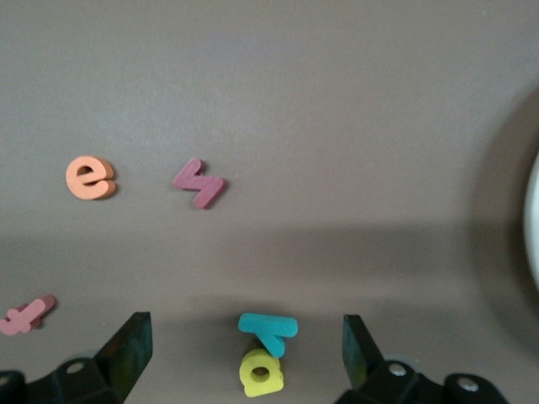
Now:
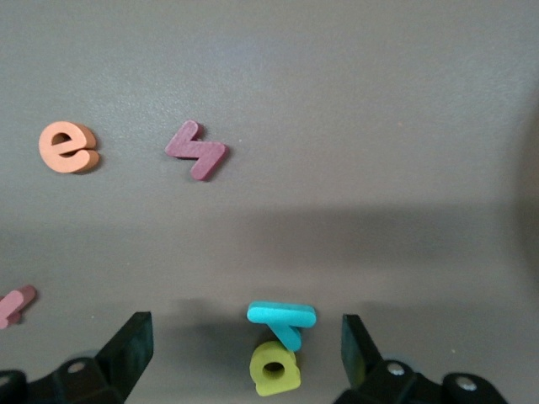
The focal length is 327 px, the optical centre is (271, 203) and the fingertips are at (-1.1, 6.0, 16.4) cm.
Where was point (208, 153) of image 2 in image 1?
[208, 186]
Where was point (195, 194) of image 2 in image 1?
[197, 219]
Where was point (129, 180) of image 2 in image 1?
[140, 206]
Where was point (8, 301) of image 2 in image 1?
[32, 308]
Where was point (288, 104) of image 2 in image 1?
[278, 146]
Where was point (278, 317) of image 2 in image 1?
[265, 327]
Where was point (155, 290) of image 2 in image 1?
[159, 301]
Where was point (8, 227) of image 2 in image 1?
[34, 244]
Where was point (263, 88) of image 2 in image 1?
[256, 133]
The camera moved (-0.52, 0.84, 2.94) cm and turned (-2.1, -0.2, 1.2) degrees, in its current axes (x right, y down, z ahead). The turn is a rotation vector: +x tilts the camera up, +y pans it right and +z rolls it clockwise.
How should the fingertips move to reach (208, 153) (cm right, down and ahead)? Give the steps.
Same point in image 1: (208, 186)
Lens distortion: small
Without the rotation = (208, 186) rotated by (2.1, 0.2, -1.2) degrees = (209, 175)
Parallax in y = 175 - 153 = 22 px
Pixels from centre = 175 - 203 = -28 px
Depth = (focal length · move down - pixels from centre · move ahead) / parallax = (327 · 0.84 - (-28) · 2.94) / 22 = (274.68 - (-82.32)) / 22 = 357 / 22 = 16.2 cm
Right of the camera = (x - centre x) · depth / focal length = (208 - 271) · 16.2 / 327 = -3.1 cm
Down from the camera = (y - centre y) · depth / focal length = (153 - 203) · 16.2 / 327 = -2.5 cm
From the fingertips = (right, down, depth) - fingertips = (-3.1, -2.5, 16.2) - (-1.1, 6.0, 16.4) = (-2.0, -8.5, -0.2) cm
Between the fingers? no
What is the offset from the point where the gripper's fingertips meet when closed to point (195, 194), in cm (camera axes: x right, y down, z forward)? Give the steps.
Same point in image 1: (197, 219)
Lens distortion: small
Without the rotation = (197, 219) rotated by (2.1, 0.2, -1.2) degrees = (199, 209)
Parallax in y = 209 - 194 = 15 px
Pixels from centre = 209 - 203 = 6 px
Depth = (focal length · move down - pixels from centre · move ahead) / parallax = (327 · 0.84 - 6 · 2.94) / 15 = (274.68 - 17.64) / 15 = 257.04 / 15 = 17.1 cm
Right of the camera = (x - centre x) · depth / focal length = (195 - 271) · 17.1 / 327 = -4.0 cm
Down from the camera = (y - centre y) · depth / focal length = (194 - 203) · 17.1 / 327 = -0.5 cm
From the fingertips = (right, down, depth) - fingertips = (-4.0, -0.5, 17.1) - (-1.1, 6.0, 16.4) = (-2.9, -6.5, 0.7) cm
Between the fingers? no
